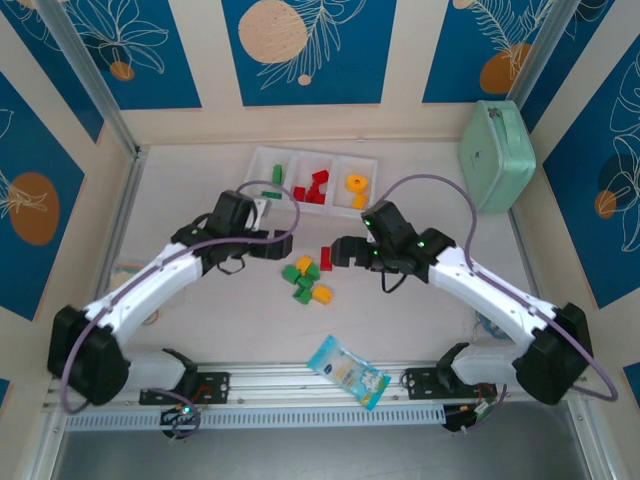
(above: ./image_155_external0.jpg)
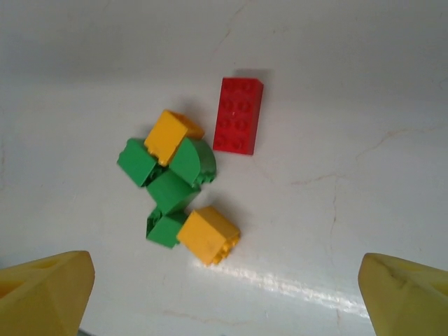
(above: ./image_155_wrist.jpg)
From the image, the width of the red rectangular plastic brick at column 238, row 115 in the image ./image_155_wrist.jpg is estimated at 3.4 cm.
